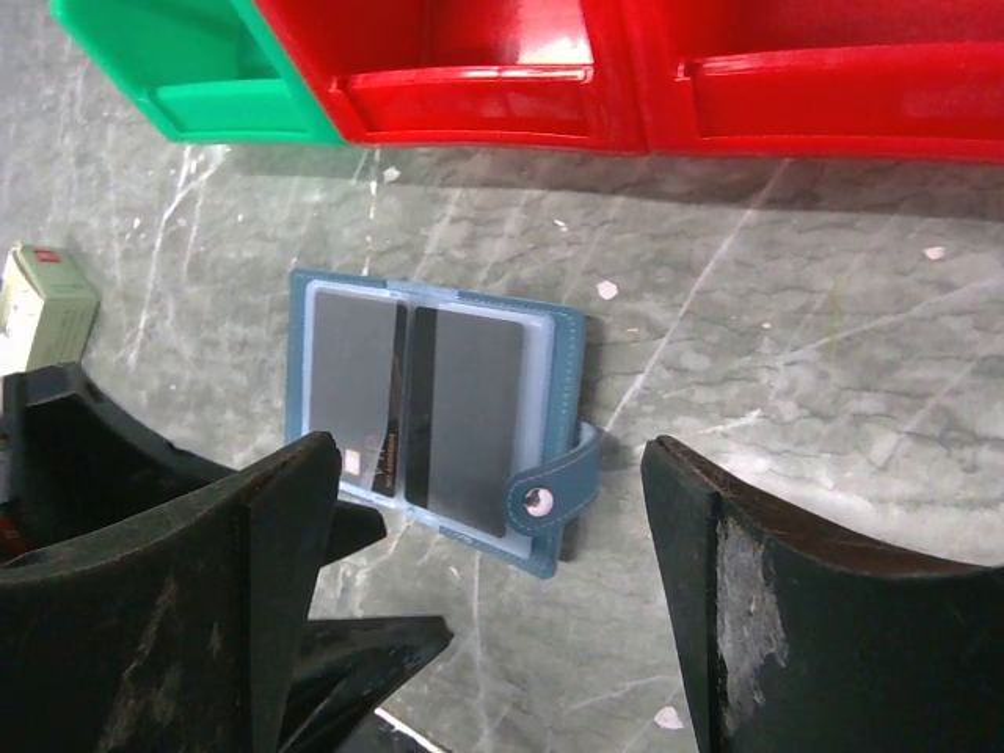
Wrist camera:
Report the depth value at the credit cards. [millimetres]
244
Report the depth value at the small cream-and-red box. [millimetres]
379
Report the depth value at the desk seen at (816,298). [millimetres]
187
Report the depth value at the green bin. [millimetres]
256
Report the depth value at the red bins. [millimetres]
196
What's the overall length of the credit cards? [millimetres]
85
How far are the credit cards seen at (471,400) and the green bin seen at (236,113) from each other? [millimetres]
156
